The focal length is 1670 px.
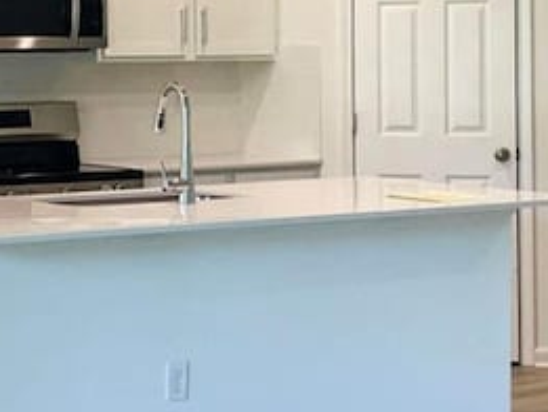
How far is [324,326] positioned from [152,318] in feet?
1.89

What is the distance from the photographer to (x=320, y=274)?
16.4 ft

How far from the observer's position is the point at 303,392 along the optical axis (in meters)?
5.00

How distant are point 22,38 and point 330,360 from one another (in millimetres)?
2340

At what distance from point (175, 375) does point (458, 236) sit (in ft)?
3.49

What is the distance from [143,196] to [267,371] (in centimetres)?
74

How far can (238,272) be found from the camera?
4845 mm

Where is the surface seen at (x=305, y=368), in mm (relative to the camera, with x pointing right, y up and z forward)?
(94, -485, 4993)

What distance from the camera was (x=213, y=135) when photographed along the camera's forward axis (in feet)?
25.1

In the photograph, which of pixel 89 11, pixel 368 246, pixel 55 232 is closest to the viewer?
pixel 55 232

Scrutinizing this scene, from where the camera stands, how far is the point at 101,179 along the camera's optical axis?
21.9 ft

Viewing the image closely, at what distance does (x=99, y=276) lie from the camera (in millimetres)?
4632

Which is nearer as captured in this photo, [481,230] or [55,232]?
[55,232]

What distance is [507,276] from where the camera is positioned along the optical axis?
5.38 metres

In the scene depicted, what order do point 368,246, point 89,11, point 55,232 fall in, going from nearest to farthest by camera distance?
point 55,232, point 368,246, point 89,11

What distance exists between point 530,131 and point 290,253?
2331mm

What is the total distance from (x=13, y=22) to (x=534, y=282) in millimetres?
2405

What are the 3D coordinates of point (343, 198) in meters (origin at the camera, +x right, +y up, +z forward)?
(0.22, 0.02, 5.18)

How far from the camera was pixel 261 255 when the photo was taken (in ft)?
16.0

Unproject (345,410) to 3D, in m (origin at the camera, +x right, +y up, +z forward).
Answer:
(0.22, -0.62, 5.08)

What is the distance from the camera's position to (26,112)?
7.04 metres

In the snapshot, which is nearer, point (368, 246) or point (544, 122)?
point (368, 246)

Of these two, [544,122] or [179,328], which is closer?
[179,328]
